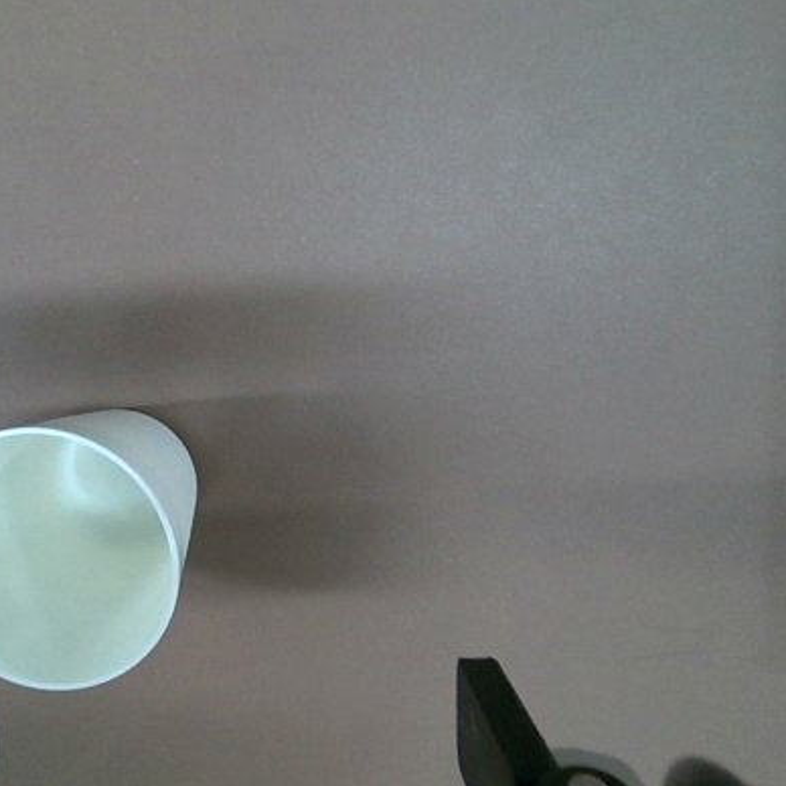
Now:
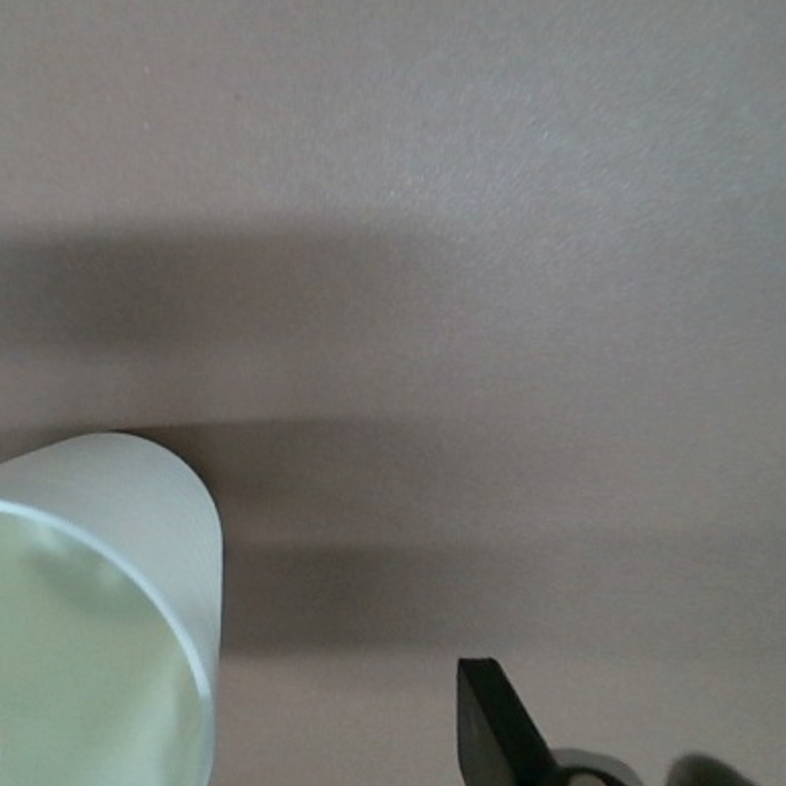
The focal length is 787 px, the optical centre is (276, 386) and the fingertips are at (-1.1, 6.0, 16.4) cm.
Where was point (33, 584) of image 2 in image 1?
[70, 516]
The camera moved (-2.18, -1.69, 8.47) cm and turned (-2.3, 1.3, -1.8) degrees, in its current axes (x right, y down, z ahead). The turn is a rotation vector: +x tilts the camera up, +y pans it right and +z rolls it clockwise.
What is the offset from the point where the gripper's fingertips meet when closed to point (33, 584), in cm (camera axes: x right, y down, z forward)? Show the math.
Same point in image 1: (70, 516)
Lens distortion: small
Without the rotation = (70, 516) rotated by (2.3, -1.3, 1.8) degrees = (49, 478)
Shift in y = 478 - 584 = -106 px
Pixels from centre = 478 - 386 = 92 px
Depth = (focal length · move down - pixels from centre · move ahead) / shift = (787 · (-1.69) - 92 · 8.47) / (-106) = (-1330.03 - 779.24) / (-106) = -2109.27 / (-106) = 19.9 cm
Right of the camera = (x - centre x) · depth / focal length = (33 - 276) · 19.9 / 787 = -6.1 cm
Down from the camera = (y - centre y) · depth / focal length = (584 - 386) · 19.9 / 787 = 5.0 cm
From the fingertips = (right, down, depth) - fingertips = (-6.1, 5.0, 19.9) - (-1.1, 6.0, 16.4) = (-5.0, -1.0, 3.5) cm
Would closing now pinch that exact spot? no
